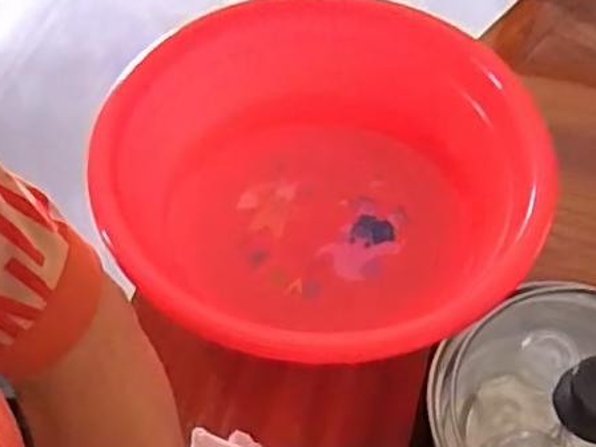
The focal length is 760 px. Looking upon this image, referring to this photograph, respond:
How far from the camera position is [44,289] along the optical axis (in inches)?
10.81

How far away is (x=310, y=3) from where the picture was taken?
604 mm

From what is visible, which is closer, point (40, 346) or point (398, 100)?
point (40, 346)

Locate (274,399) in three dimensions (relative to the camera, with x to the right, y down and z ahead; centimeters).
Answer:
(-1.7, 12.9, 55.5)

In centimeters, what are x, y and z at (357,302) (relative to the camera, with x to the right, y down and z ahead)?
(4.2, 5.6, 54.2)

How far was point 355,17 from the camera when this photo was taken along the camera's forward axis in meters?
0.605

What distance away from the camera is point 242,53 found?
2.085 feet

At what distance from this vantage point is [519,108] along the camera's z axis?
556mm

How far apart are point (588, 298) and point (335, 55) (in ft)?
0.933

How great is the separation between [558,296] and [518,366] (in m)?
0.050

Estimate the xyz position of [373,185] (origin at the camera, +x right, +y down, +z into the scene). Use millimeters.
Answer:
(61, -30, 621)

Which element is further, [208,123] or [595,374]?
[208,123]

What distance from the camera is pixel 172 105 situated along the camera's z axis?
650 millimetres

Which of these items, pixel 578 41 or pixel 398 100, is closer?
pixel 398 100

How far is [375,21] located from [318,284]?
209 mm

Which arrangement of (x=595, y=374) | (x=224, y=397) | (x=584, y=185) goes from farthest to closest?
1. (x=584, y=185)
2. (x=224, y=397)
3. (x=595, y=374)

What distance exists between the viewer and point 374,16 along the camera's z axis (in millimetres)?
602

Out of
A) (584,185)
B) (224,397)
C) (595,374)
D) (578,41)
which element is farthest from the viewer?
(578,41)

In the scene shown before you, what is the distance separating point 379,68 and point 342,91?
3.8cm

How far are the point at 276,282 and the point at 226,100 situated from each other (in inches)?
7.18

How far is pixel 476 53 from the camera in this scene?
57.8 centimetres

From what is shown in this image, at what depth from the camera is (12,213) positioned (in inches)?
10.61

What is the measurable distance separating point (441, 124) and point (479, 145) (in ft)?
0.130
